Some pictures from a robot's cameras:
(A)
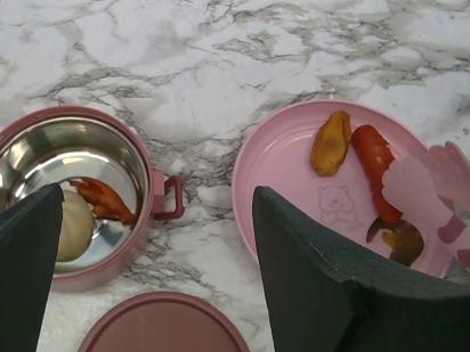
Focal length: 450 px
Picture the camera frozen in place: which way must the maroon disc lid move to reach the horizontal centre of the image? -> right
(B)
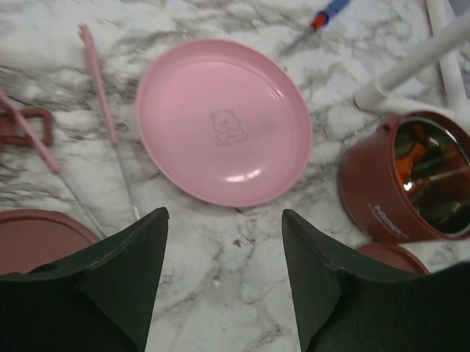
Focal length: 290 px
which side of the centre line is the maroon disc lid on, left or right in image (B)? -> right
